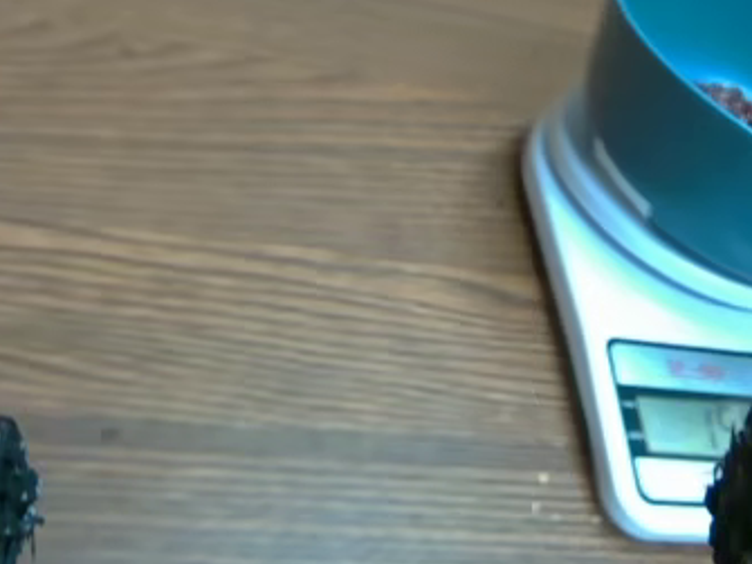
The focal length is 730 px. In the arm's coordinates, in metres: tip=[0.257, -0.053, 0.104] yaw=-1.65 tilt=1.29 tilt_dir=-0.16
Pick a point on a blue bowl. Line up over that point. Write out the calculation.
Blue bowl: pixel (719, 16)
Spot straight below the gripper: below the image
Gap right in the image ≈ 0.165 m
Gap up in the image ≈ 0.257 m
Image right, in the arm's axes = (cos(yaw), sin(yaw)) = (cos(-1.65), sin(-1.65)) = (-0.079, -0.997)
Image up, in the arm's axes = (-sin(yaw), cos(yaw)) = (0.997, -0.079)
Move = gap right × image right + gap up × image up = 0.165 × (-0.079, -0.997) + 0.257 × (0.997, -0.079) = (0.243, -0.185) m
New position = tip + move = (0.257, -0.053) + (0.243, -0.185) = (0.500, -0.238) m
Length of the move = √(0.243² + (-0.185)²) = 0.305 m
Lined up to begin with (within 0.02 m)? 0.305 ≥ 0.02, so no
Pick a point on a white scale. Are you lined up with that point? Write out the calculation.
White scale: pixel (694, 344)
Spot straight below the gripper: below the image
Gap right in the image ≈ 0.140 m
Gap up in the image ≈ 0.110 m
Image right, in the arm's axes = (cos(yaw), sin(yaw)) = (cos(-1.65), sin(-1.65)) = (-0.079, -0.997)
Image up, in the arm's axes = (-sin(yaw), cos(yaw)) = (0.997, -0.079)
Move = gap right × image right + gap up × image up = 0.140 × (-0.079, -0.997) + 0.110 × (0.997, -0.079) = (0.099, -0.148) m
New position = tip + move = (0.257, -0.053) + (0.099, -0.148) = (0.356, -0.201) m
Length of the move = √(0.099² + (-0.148)²) = 0.178 m
Lined up (within 0.02 m)? 0.178 ≥ 0.02, so no
